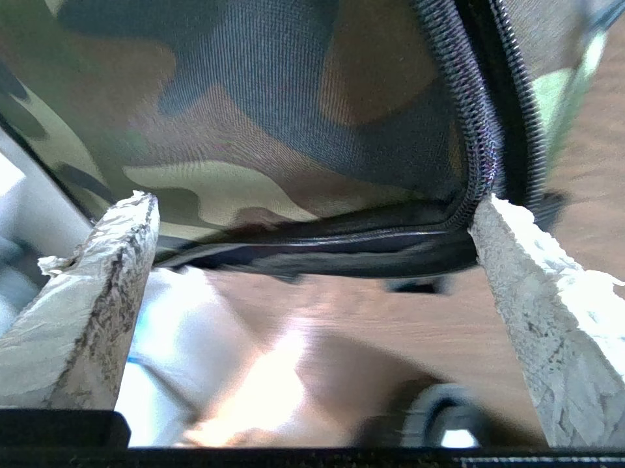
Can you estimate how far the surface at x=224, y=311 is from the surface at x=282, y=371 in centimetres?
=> 17.5 cm
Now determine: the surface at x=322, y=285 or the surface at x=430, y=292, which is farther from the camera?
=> the surface at x=322, y=285
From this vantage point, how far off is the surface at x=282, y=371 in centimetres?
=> 84.2 cm
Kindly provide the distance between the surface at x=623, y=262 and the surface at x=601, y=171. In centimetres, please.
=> 7.4 cm
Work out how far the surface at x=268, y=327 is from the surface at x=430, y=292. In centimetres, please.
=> 37.5 cm
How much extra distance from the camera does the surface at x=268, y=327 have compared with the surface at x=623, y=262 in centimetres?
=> 43.2 cm
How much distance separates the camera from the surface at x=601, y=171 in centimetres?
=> 27.4 cm
